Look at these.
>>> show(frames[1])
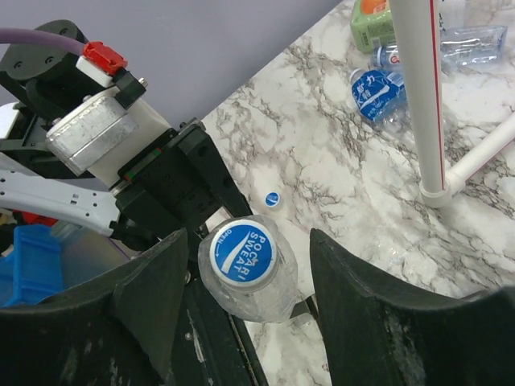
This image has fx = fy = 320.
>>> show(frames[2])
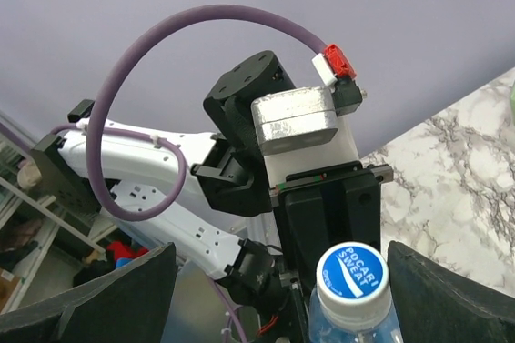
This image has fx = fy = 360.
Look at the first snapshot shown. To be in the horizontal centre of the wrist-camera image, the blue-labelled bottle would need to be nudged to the left.
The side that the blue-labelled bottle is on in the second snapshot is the right.
